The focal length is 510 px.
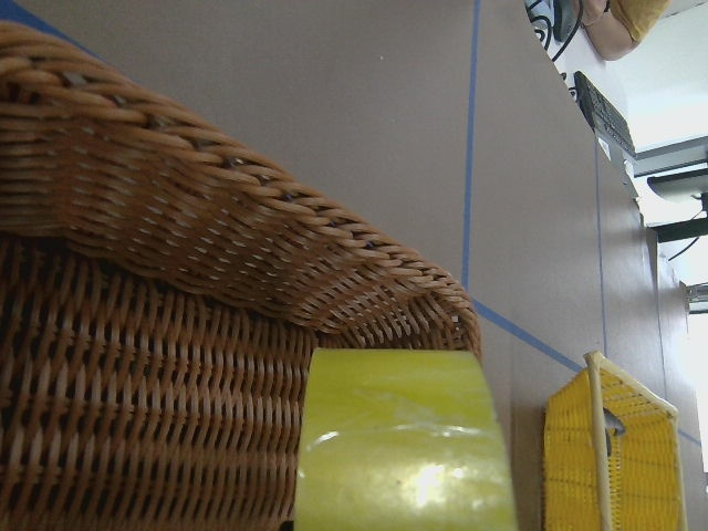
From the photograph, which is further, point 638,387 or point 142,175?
point 638,387

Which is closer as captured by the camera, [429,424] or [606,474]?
[429,424]

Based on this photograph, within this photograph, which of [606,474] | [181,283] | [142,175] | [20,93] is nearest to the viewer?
[20,93]

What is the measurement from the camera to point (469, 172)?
17.53 inches

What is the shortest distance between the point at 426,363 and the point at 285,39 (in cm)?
21.4

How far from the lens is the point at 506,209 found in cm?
49.5

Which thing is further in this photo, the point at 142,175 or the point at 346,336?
the point at 346,336

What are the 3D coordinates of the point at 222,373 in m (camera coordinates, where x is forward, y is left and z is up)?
(0.213, 0.054, -0.044)

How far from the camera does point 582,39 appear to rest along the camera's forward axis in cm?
128.6

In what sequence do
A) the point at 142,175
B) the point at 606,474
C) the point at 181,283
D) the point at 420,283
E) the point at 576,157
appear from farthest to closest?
the point at 576,157, the point at 606,474, the point at 420,283, the point at 181,283, the point at 142,175

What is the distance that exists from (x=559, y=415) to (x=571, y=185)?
33.9 centimetres

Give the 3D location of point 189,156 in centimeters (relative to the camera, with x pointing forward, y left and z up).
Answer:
(14.4, 4.6, 3.1)

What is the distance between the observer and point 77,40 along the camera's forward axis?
0.640 ft

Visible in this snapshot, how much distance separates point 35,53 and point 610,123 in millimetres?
1407

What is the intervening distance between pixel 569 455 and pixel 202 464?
35.5 centimetres

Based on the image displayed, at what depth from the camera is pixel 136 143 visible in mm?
135

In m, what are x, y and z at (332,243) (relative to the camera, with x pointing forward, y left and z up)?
(0.195, 0.008, 0.009)

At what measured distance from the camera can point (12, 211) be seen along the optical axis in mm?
149

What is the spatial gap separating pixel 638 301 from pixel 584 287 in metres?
0.324

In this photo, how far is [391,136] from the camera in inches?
14.02

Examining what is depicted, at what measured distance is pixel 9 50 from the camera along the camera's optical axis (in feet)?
0.377

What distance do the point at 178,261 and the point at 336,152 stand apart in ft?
0.488

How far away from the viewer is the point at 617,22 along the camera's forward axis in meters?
1.363
